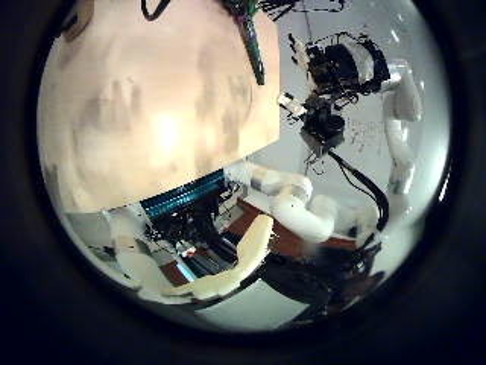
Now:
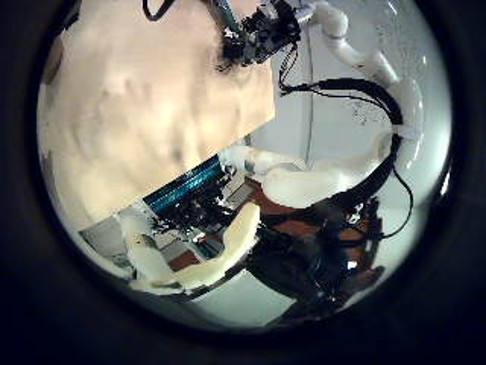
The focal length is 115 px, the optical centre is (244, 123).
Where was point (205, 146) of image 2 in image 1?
[213, 158]
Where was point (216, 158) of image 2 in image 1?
[221, 172]
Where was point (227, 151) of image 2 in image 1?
[232, 166]
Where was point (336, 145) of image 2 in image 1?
[334, 171]
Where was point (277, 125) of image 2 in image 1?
[276, 149]
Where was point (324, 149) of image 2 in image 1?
[322, 175]
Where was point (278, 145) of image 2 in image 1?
[276, 169]
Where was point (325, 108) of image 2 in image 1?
hidden
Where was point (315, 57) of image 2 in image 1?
hidden
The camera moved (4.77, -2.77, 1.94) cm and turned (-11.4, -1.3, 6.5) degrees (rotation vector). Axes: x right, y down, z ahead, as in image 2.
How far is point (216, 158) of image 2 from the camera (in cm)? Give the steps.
Same point in image 1: (221, 172)
Lens distortion: small
Without the rotation = (221, 172) rotated by (11.4, 1.3, -6.5) degrees = (229, 149)
Shift in x = 229 - 216 = 13 px
Pixels from centre = 229 - 244 = -15 px
Depth = (focal length × move right - pixels from centre × move ahead) / shift = (115 × 4.77 - (-15) × 1.94) / 13 = (548.55 - (-29.1)) / 13 = 577.65 / 13 = 44.4 cm
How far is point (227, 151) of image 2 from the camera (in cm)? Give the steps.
Same point in image 1: (232, 166)
Lens distortion: small
Without the rotation = (232, 166) rotated by (11.4, 1.3, -6.5) degrees = (239, 142)
Shift in x = 239 - 227 = 12 px
Pixels from centre = 239 - 244 = -5 px
Depth = (focal length × move right - pixels from centre × move ahead) / shift = (115 × 4.77 - (-5) × 1.94) / 12 = (548.55 - (-9.7)) / 12 = 558.25 / 12 = 46.5 cm
